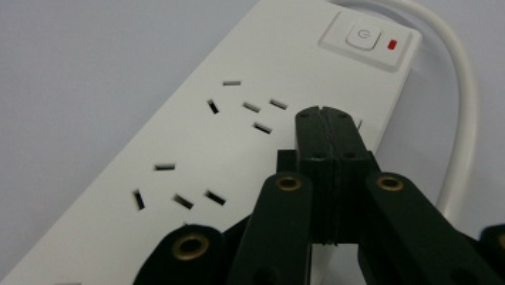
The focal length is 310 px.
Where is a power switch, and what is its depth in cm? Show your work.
Pixel: (364, 33)
Edge pixels: (352, 30), (376, 42)
Size in pixels = √((376 - 352)² + (42 - 30)²) = 27 px
Actual size ≈ 1.3 cm
Distance = focal length · actual size / size in pixels = 310 · 1.3 / 27 = 14.9 cm
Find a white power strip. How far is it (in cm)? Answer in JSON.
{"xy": [310, 53], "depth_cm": 14.1}
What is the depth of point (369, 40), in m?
0.142
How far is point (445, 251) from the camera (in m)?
0.051
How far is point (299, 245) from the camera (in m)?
0.053
